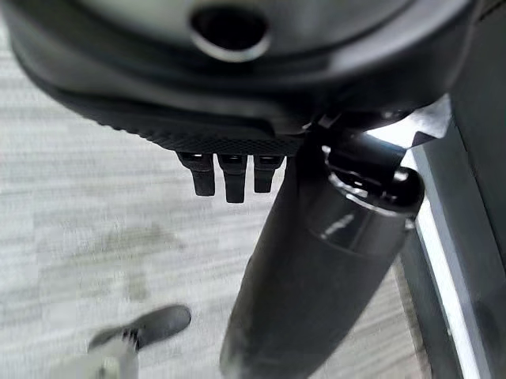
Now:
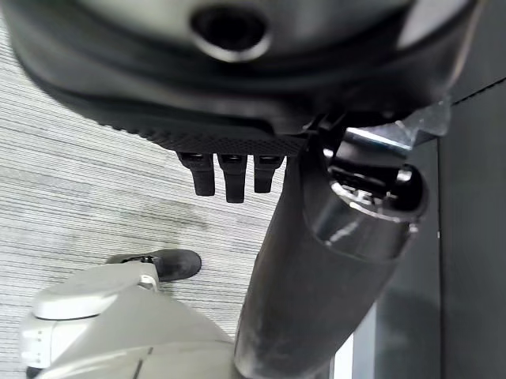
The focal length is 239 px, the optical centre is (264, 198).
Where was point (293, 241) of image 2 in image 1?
on the gripper
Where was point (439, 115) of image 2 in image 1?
on the gripper
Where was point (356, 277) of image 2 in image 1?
on the gripper
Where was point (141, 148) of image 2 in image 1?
hidden
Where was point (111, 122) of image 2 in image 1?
on the gripper
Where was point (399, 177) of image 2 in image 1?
on the gripper
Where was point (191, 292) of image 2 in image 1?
hidden
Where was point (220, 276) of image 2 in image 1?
hidden
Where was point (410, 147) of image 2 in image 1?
on the gripper
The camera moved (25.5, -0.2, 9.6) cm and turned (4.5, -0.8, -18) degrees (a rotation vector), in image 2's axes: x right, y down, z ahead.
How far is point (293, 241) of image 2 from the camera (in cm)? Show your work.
Match in image 1: it moves with the camera, so can't triangulate
Depth ≈ 7.8 cm
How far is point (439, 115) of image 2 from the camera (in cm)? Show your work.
Match in image 1: it moves with the camera, so can't triangulate
Depth ≈ 6.7 cm
